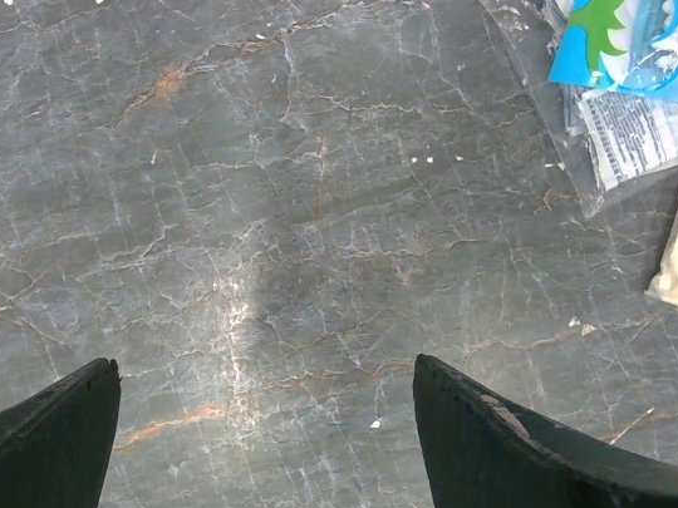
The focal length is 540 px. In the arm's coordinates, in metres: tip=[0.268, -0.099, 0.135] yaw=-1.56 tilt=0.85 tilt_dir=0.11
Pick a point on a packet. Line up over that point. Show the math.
Packet: pixel (656, 49)
Where the gripper would land: (294, 330)
Gap right in the picture ≈ 0.154 m
Gap up in the picture ≈ 0.120 m
Picture right, in the arm's axes = (cos(yaw), sin(yaw)) = (cos(-1.56), sin(-1.56)) = (0.011, -1.000)
Picture up, in the arm's axes = (-sin(yaw), cos(yaw)) = (1.000, 0.011)
Move = gap right × picture right + gap up × picture up = 0.154 × (0.011, -1.000) + 0.120 × (1.000, 0.011) = (0.122, -0.153) m
Target = tip + move = (0.268, -0.099) + (0.122, -0.153) = (0.390, -0.252) m
Distance to move = √(0.122² + (-0.153)²) = 0.196 m
Lined up to begin with (within 0.02 m)? 0.196 ≥ 0.02, so no
